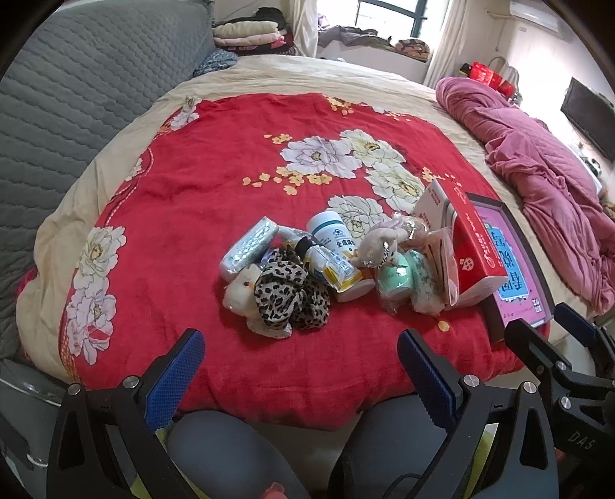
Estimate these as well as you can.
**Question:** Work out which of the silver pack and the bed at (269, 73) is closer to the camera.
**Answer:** the silver pack

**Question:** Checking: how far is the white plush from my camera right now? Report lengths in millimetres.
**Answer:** 225 millimetres

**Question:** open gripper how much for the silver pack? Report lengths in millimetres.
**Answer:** 29 millimetres

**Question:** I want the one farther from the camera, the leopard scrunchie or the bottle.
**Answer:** the bottle

